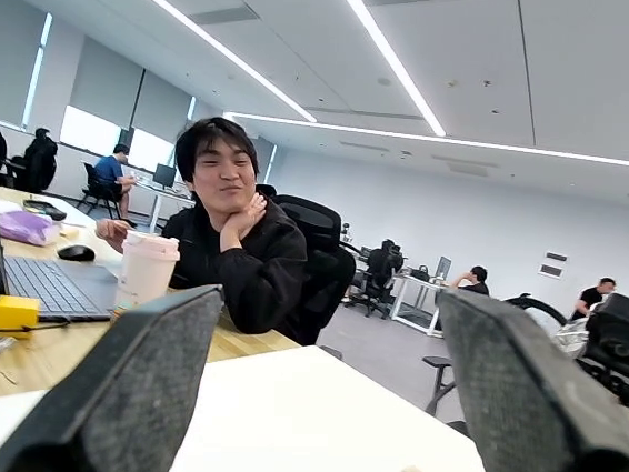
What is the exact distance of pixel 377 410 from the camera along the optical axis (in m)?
0.560

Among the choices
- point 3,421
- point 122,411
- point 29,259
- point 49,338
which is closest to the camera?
point 122,411

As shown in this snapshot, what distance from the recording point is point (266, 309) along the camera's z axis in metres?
0.735

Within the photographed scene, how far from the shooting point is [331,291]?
1.107 m

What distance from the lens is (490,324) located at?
0.067 metres

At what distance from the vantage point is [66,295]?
60.8cm

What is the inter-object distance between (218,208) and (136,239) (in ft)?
1.038

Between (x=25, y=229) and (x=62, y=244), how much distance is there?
0.087 meters

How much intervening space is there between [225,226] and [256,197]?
11.9cm

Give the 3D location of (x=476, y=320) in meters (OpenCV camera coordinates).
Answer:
(0.035, 0.018, 0.072)

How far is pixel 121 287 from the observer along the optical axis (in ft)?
1.833

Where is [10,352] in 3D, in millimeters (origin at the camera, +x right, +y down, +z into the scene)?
(-385, 148, 419)

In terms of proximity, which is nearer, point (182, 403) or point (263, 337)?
point (182, 403)

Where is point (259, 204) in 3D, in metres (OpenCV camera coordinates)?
(-0.145, -0.081, 0.899)

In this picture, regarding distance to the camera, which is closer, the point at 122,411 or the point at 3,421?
the point at 122,411

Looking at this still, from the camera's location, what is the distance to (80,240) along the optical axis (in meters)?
0.993

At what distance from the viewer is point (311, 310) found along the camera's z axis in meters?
1.083

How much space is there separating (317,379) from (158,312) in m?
0.595

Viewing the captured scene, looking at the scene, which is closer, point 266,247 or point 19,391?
point 19,391

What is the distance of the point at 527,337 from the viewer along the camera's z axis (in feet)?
0.201

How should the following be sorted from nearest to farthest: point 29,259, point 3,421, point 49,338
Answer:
point 3,421 → point 49,338 → point 29,259

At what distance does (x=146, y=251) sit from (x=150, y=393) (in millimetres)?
560

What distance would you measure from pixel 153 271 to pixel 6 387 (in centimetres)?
24.7
